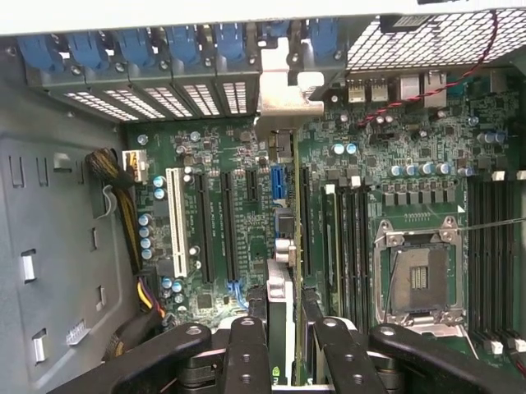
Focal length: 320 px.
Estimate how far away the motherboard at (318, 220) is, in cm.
26.7
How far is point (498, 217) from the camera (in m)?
0.271
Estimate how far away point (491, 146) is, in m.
0.268
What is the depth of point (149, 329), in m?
0.210
